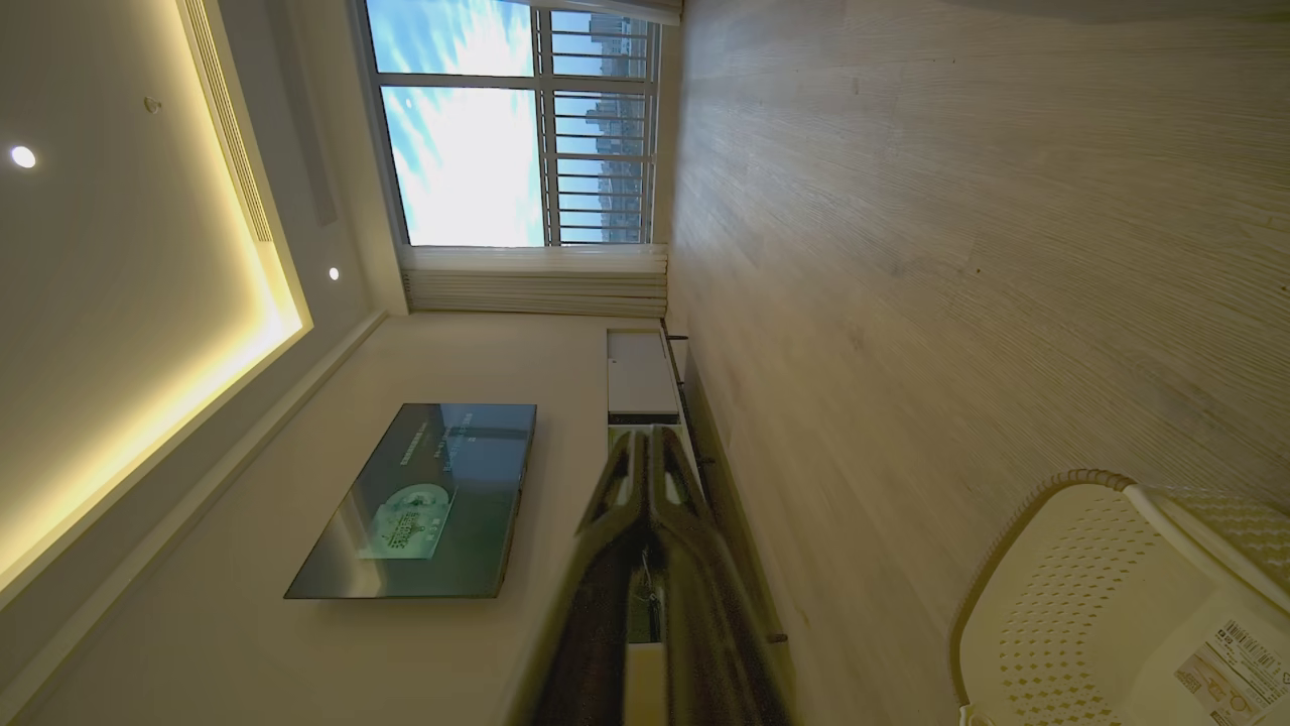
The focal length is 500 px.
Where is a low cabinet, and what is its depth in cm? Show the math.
Position in the image: (640, 377)
Edges: (608, 397), (680, 397)
Apparent size = 680 − 608 = 72 px
Actual size ≈ 33.1 cm
Distance = focal length × actual size / apparent size = 500 × 33.1 / 72 = 229.9 cm
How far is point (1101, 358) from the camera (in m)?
0.496
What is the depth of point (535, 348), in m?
3.578
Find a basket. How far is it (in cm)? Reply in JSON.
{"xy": [1099, 595], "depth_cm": 43.2}
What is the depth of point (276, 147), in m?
3.194
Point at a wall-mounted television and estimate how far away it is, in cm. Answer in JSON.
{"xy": [423, 499], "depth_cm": 217.8}
